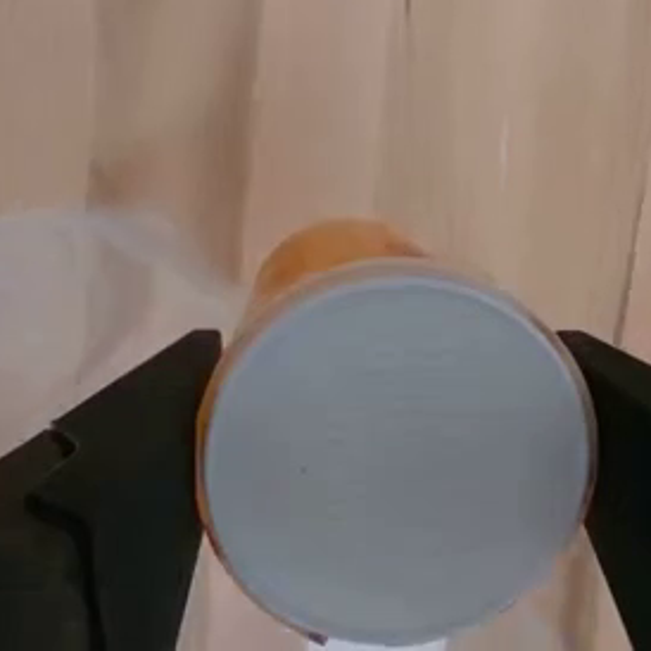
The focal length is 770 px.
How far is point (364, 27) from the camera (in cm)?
24.3
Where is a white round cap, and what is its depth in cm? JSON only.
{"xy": [400, 452], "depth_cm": 8.7}
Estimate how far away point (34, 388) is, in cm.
25.6
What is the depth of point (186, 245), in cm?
25.1
